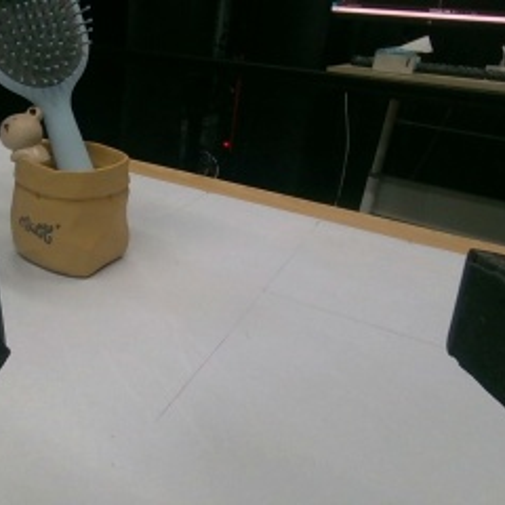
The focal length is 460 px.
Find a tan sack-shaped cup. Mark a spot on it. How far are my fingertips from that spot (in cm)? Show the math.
Where the fingertips would meet: at (222, 279), depth: about 11.2 cm
Tan sack-shaped cup: at (68, 207), depth: about 29.0 cm
Forward = object depth - fingertip depth = 29.0 - 11.2 = 17.8 cm
Right of the fingertips: about -8.4 cm
Down from the fingertips: about -3.5 cm
Total distance = sqrt(forward^2 + right^2 + down^2) = sqrt(17.8^2 + (-8.4)^2 + (-3.5)^2) = 20.0 cm
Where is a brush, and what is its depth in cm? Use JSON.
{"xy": [30, 32], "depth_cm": 29.1}
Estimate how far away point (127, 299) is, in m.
0.297
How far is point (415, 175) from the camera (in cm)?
160.2
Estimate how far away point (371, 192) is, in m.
1.620
